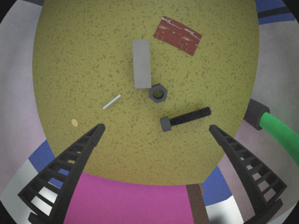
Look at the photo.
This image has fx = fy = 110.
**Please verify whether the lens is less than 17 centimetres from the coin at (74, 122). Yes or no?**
No.

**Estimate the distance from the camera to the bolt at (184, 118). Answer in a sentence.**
Measured from the camera, the bolt at (184, 118) is 21.1 centimetres away.

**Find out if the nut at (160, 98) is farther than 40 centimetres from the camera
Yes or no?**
No.

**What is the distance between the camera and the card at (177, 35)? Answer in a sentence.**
From the lens, the card at (177, 35) is about 16.5 centimetres away.

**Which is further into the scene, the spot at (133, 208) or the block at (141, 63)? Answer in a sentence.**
Between the block at (141, 63) and the spot at (133, 208), the one that lies farther from the camera is the spot at (133, 208).

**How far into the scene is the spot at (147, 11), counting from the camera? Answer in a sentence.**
The image puts the spot at (147, 11) at a depth of 14.4 centimetres.

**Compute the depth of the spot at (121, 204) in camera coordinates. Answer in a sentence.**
As far as I can tell, the spot at (121, 204) is 38.5 centimetres from the camera.

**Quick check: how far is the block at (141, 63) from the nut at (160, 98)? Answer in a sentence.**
The real-world distance between the block at (141, 63) and the nut at (160, 98) is approximately 7.6 centimetres.

